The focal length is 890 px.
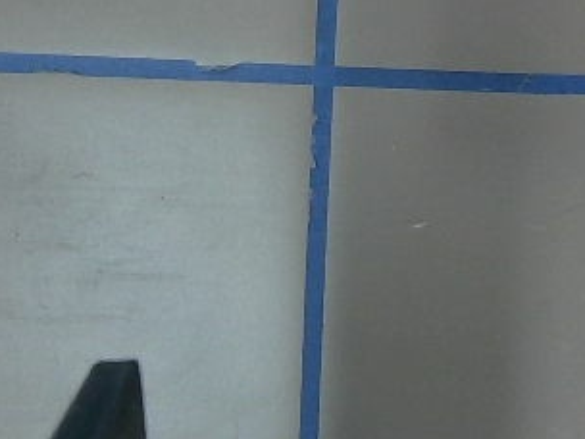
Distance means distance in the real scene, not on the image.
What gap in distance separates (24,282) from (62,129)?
8.0 cm

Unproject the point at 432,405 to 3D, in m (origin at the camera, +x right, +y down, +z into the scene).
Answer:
(0.072, 0.095, 0.461)

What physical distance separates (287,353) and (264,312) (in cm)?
2.4

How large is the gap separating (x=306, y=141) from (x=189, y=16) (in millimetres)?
86

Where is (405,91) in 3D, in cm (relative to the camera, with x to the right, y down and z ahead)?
(5.7, -6.5, 44.5)

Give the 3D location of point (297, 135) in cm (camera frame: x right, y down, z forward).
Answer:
(0.2, -4.2, 45.0)

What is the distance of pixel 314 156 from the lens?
17.74 inches

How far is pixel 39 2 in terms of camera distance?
0.448 meters

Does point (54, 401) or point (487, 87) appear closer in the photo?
point (487, 87)

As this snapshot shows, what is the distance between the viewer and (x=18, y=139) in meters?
0.457

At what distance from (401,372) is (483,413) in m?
0.047

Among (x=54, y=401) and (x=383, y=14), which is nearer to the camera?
(x=383, y=14)

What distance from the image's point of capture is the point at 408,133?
0.447 metres

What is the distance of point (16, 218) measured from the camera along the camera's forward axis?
0.461 m

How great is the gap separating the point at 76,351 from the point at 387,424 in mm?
164

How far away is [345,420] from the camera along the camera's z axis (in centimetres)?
46.4

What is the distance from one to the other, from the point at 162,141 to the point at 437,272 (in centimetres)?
15.5

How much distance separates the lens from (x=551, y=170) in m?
0.445

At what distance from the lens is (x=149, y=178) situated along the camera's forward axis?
0.456 metres

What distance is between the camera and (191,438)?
469 millimetres
